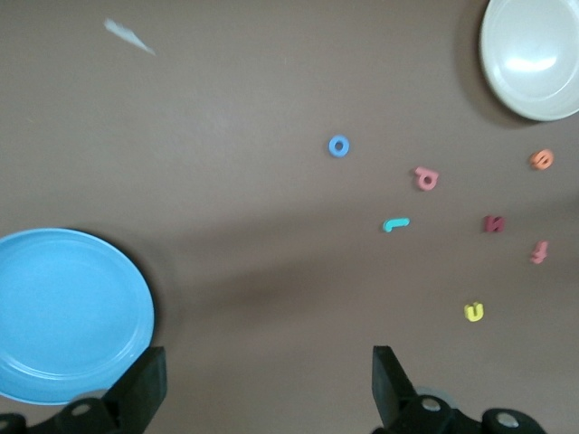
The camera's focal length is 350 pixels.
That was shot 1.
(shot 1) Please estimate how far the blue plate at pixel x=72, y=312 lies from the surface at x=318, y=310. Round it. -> 29 cm.
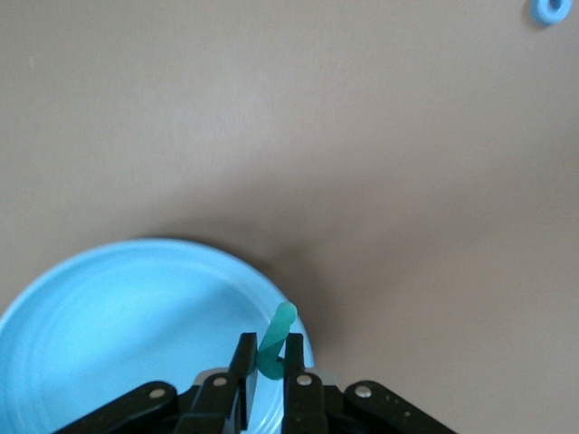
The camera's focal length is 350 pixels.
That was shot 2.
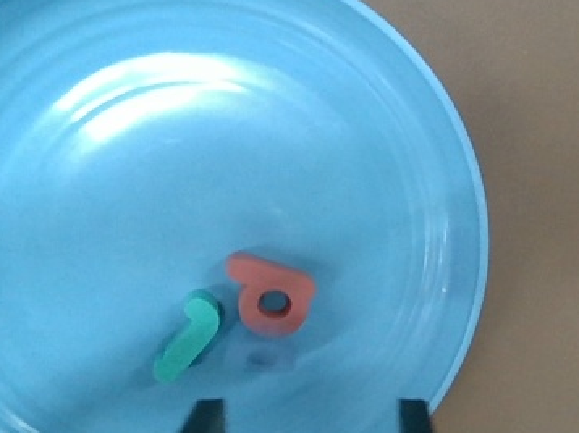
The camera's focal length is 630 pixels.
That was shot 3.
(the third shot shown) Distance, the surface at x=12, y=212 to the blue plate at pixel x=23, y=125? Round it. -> 3 cm.
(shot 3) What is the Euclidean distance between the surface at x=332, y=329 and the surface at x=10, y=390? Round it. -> 11 cm.
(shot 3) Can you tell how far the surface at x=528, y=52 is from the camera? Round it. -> 23 cm.
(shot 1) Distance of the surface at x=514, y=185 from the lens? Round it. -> 48 cm.
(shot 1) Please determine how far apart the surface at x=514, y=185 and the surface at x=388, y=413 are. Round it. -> 47 cm.
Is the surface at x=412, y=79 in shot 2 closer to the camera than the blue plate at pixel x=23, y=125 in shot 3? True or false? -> False.
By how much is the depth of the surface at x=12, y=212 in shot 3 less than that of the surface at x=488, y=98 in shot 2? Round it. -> 4 cm.
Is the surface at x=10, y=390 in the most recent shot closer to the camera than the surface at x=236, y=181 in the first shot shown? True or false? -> True.
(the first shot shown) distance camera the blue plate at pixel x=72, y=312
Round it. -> 39 cm.
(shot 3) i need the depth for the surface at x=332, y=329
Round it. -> 23 cm.
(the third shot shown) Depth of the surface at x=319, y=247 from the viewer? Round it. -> 23 cm.
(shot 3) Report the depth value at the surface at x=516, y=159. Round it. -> 24 cm.
